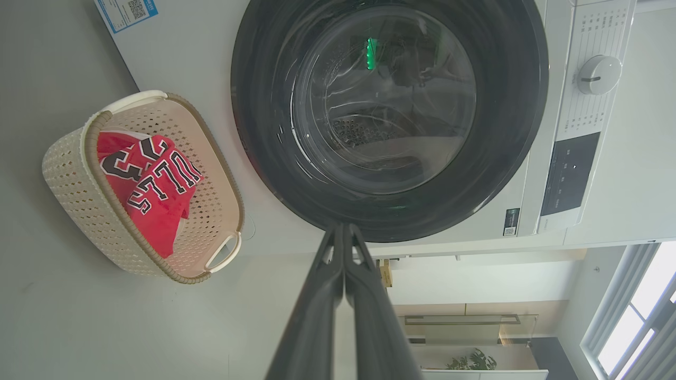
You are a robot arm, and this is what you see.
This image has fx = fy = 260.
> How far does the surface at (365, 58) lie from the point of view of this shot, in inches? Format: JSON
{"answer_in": 17.1}
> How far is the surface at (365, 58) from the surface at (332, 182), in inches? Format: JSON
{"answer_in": 8.9}
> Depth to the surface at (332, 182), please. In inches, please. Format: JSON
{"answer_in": 20.3}
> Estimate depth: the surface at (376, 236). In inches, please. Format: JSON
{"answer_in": 20.0}
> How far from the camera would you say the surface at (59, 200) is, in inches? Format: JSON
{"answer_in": 13.3}
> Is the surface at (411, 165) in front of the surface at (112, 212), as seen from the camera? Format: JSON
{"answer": false}
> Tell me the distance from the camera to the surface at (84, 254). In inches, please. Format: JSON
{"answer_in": 14.7}
